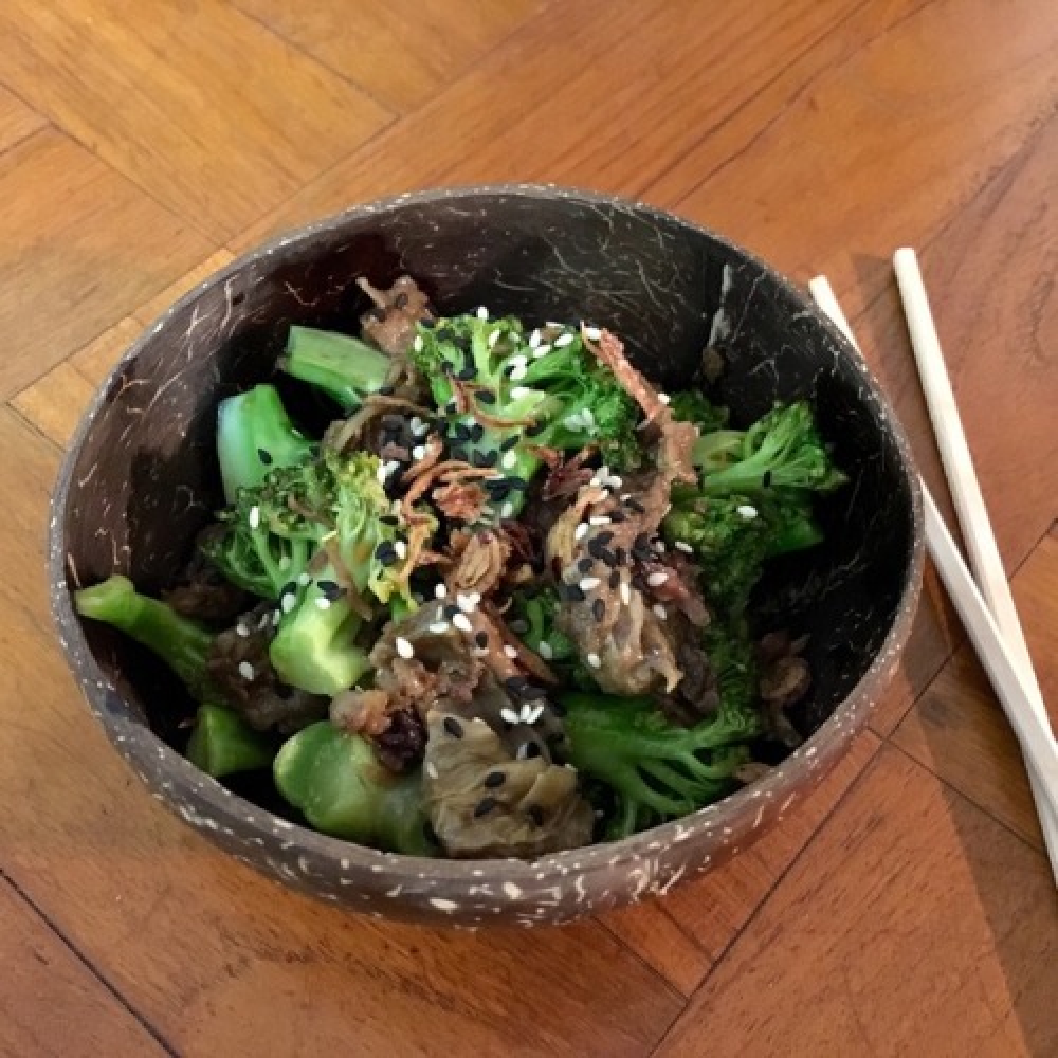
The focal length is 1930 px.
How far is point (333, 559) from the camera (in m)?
0.304
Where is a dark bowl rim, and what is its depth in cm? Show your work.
Position in the image: (443, 874)
Opposite edges: (62, 646), (919, 551)
Size in the image = √((919 − 62)² + (646 − 551)²) = 862 px
Physical size ≈ 12.0 cm
Depth = focal length × physical size ÷ size in the image = 1930 × 12.0 ÷ 862 = 26.9 cm
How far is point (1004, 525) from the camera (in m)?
0.377
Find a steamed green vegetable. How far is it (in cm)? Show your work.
Position in the image: (352, 790)
Opposite edges: (284, 745), (434, 845)
Size in the image = √((434 − 284)² + (845 − 745)²) = 180 px
Physical size ≈ 2.7 cm
Depth = focal length × physical size ÷ size in the image = 1930 × 2.7 ÷ 180 = 28.9 cm
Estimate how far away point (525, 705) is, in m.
0.301
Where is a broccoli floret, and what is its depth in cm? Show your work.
Position in the image: (316, 561)
Opposite edges: (320, 451), (322, 692)
Size in the image = √((322 − 320)² + (692 − 451)²) = 241 px
Physical size ≈ 3.8 cm
Depth = focal length × physical size ÷ size in the image = 1930 × 3.8 ÷ 241 = 30.4 cm
